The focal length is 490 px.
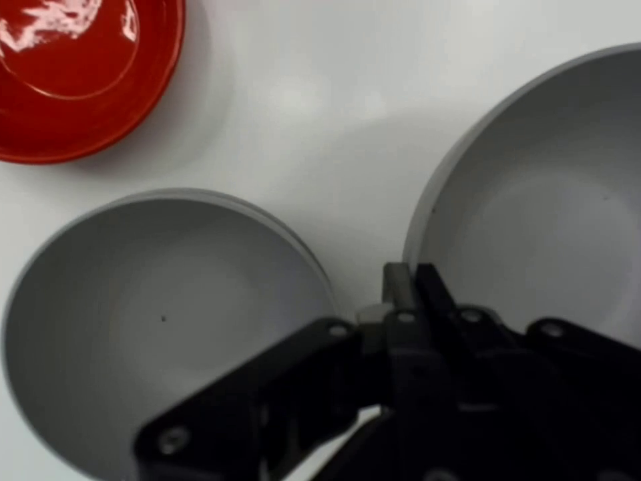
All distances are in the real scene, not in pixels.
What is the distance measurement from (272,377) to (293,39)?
25.6cm

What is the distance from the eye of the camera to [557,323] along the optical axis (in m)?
0.12

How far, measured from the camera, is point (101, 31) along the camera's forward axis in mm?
299

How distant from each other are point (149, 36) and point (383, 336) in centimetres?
25.9

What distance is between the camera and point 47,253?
24.2 centimetres

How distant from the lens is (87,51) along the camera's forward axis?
30.1 centimetres

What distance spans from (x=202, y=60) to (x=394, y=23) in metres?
0.12

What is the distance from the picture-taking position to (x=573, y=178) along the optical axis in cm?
22.5

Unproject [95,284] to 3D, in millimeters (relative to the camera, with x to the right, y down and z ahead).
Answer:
(-128, 25, 281)

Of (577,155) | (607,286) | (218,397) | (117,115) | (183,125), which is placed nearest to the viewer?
(218,397)

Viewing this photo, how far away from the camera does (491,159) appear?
0.21 meters

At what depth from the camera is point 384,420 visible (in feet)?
0.31

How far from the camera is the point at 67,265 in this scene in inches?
10.19

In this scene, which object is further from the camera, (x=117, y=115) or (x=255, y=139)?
(x=255, y=139)

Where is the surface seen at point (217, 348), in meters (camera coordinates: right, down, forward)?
(-0.066, 0.069, 0.315)

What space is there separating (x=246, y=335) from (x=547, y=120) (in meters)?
0.21

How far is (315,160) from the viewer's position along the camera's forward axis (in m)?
0.32

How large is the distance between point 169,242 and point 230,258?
0.120 feet

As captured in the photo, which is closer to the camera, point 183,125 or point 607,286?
point 607,286

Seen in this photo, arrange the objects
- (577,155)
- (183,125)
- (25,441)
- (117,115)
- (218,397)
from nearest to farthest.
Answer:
(218,397) → (577,155) → (117,115) → (183,125) → (25,441)

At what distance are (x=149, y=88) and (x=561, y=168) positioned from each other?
21.7 cm

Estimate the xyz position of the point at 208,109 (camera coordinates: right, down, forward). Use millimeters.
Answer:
(-71, -83, 312)
